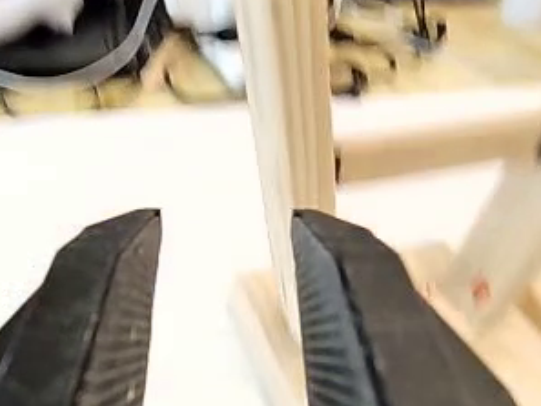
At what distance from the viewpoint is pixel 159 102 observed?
1.523 ft

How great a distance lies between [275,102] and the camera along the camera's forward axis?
0.552ft

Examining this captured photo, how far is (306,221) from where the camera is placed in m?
0.091

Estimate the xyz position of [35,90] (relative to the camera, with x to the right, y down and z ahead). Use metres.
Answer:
(-0.203, -0.098, 0.465)

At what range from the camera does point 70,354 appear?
5.9 centimetres

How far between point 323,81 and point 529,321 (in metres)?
0.192

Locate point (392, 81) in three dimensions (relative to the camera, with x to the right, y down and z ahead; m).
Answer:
(0.119, -0.120, 0.554)

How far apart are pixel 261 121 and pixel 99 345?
4.92 inches

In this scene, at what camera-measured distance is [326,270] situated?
0.253 feet

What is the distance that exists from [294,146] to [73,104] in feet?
1.088

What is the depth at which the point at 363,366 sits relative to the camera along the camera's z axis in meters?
0.061

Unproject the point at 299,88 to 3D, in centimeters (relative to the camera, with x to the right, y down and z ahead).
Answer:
(0.8, -3.4, 16.6)

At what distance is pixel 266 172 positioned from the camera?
0.615 feet

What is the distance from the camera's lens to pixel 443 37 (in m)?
0.656

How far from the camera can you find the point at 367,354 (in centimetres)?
6.1

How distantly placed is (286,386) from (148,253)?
0.595 feet

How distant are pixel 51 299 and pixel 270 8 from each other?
0.110 m
